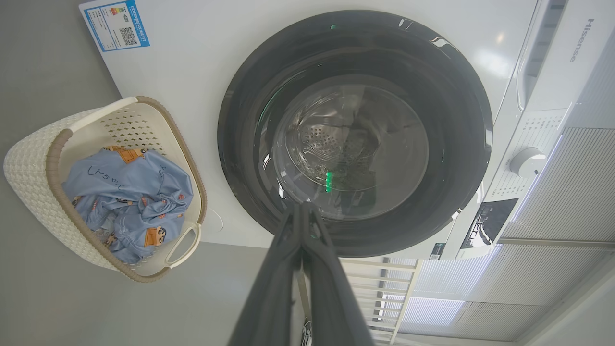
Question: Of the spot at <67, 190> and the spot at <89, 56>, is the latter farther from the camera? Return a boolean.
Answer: true

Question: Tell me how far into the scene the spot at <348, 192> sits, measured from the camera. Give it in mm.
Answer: I'd estimate 517 mm.

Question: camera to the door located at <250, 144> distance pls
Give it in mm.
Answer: Depth: 417 mm.

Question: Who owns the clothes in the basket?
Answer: Can't tell from the photo

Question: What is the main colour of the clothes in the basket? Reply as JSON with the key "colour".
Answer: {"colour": "blue"}

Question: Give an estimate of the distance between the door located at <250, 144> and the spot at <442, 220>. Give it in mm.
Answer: I get 380 mm.

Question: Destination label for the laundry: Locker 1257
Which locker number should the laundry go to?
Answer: Locker 1257

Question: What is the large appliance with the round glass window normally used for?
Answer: Washing clothes

